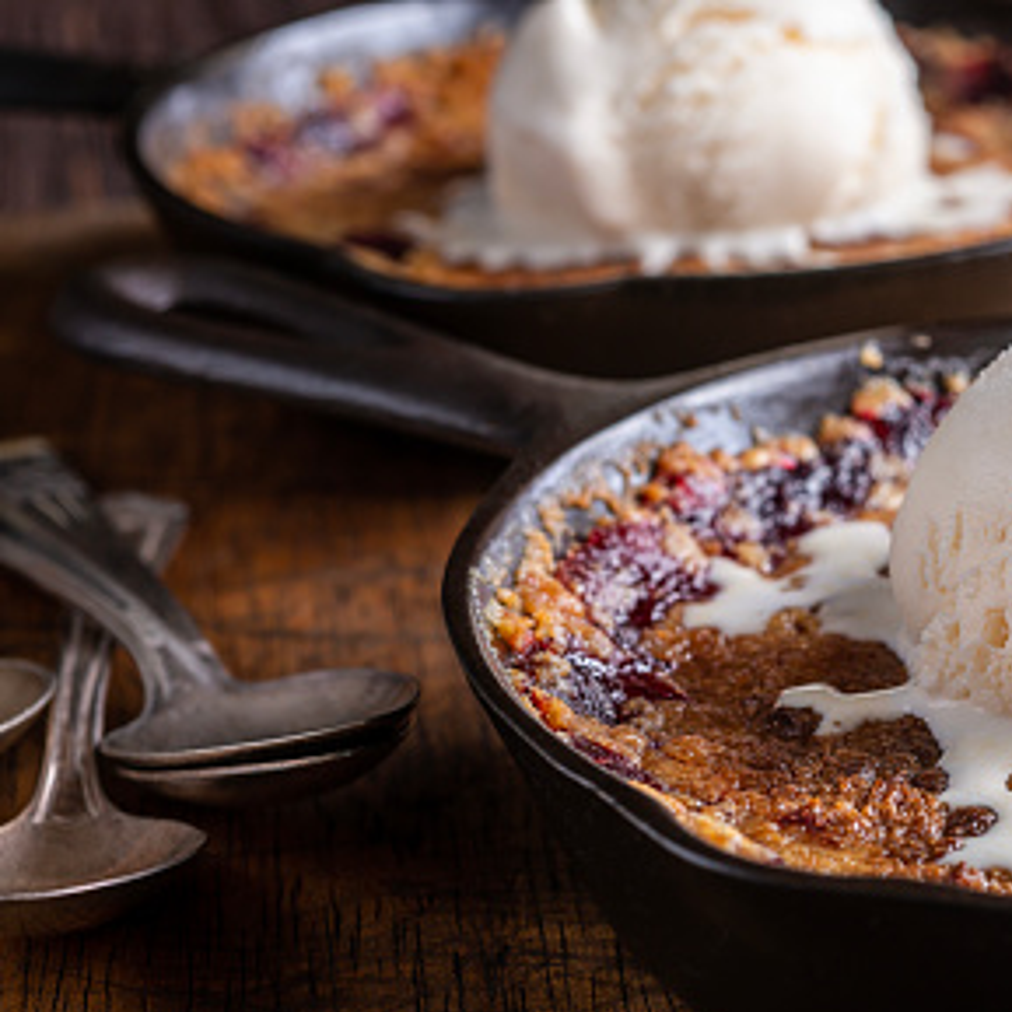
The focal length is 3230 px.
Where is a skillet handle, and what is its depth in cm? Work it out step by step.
Position in the image: (316, 355)
Opposite edges: (64, 292), (632, 411)
Size in pixels = sqrt((632 - 64)^2 + (411 - 292)^2) = 580 px
Actual size ≈ 7.0 cm
Distance from the camera = focal length * actual size / size in pixels = 3230 * 7.0 / 580 = 39.0 cm
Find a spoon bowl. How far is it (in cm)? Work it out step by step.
Position in the image: (267, 723)
Opposite edges: (99, 747), (418, 698)
Size in pixels = sqrt((418 - 99)^2 + (747 - 698)^2) = 323 px
Actual size ≈ 3.7 cm
Distance from the camera = focal length * actual size / size in pixels = 3230 * 3.7 / 323 = 37.0 cm
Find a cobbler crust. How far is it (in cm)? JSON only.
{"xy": [442, 141], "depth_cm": 54.7}
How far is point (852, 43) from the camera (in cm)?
49.2
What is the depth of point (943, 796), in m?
0.326
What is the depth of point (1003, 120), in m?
0.550
